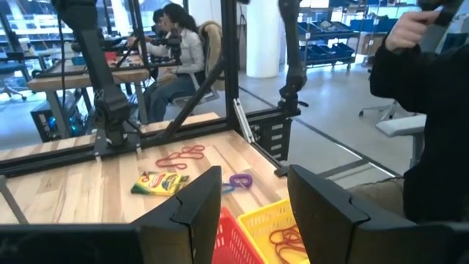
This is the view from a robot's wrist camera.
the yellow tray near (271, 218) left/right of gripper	Right.
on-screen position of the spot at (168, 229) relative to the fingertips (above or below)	Below.
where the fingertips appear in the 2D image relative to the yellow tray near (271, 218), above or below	Above.
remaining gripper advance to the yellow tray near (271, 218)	23.6 cm.
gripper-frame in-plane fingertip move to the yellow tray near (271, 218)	Right: 5.0 cm / down: 21.9 cm.
